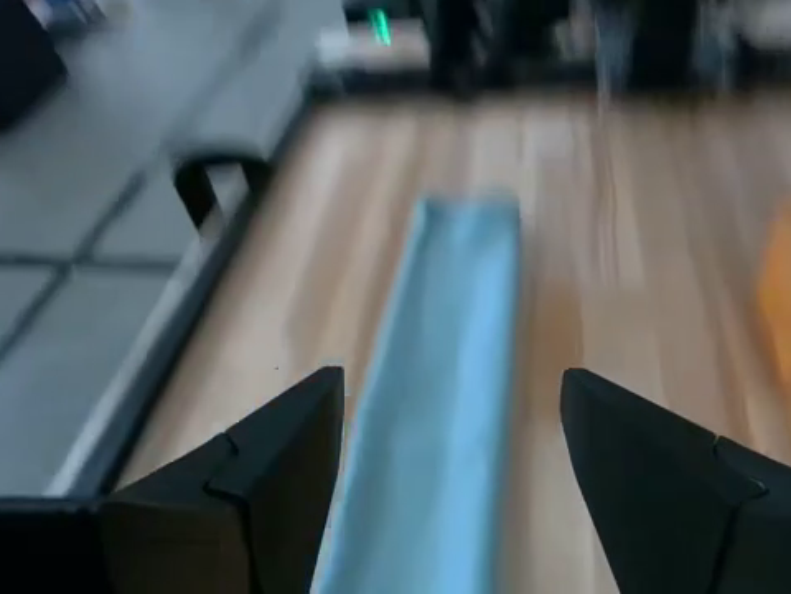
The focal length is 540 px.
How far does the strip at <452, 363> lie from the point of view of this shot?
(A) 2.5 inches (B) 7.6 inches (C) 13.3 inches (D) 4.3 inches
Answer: C
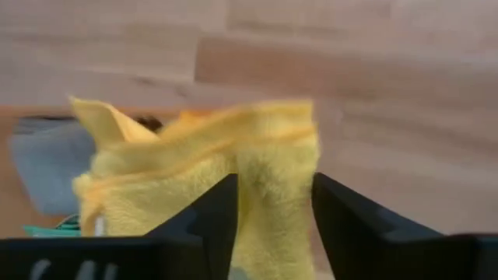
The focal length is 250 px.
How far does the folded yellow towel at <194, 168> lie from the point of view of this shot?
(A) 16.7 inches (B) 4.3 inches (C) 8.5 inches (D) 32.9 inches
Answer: B
